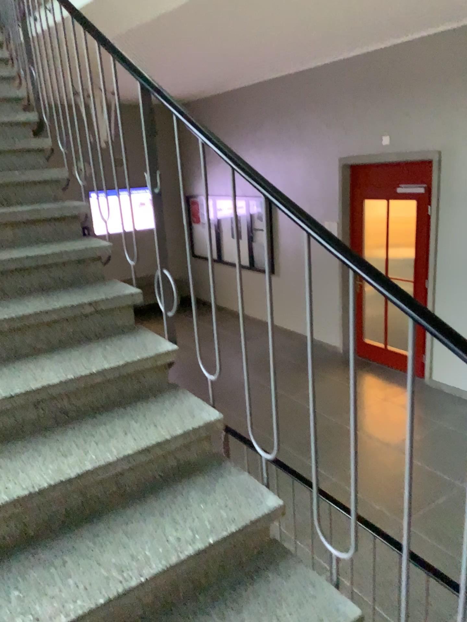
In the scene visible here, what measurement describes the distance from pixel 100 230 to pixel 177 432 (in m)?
0.92

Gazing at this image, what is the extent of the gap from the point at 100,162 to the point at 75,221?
315 mm

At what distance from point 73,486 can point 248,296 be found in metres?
0.72

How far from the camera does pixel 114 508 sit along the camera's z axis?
1.52 metres

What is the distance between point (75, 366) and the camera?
176 centimetres

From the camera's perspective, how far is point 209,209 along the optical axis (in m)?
1.55

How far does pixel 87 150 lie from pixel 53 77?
0.69 meters

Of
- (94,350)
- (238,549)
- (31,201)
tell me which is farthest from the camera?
(31,201)

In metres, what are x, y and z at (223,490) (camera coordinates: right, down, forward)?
(-0.03, 0.57, 1.56)

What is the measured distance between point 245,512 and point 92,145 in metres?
1.71

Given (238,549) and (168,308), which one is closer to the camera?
(238,549)

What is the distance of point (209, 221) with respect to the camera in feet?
5.13

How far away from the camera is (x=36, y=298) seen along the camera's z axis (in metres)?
2.07

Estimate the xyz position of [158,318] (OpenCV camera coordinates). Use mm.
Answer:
(-308, 59, 2141)

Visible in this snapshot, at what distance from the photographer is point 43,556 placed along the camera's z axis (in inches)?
52.8

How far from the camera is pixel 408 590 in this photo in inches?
110

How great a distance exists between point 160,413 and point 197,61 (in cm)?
402

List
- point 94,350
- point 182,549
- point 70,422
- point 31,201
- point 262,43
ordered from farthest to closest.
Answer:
point 262,43, point 31,201, point 94,350, point 70,422, point 182,549

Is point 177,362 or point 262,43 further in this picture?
point 262,43

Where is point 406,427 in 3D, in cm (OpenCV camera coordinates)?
(37, 26, 111)

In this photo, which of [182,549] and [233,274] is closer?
[182,549]

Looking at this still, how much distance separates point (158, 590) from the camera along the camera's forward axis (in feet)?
4.27

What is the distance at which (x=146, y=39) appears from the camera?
13.3ft
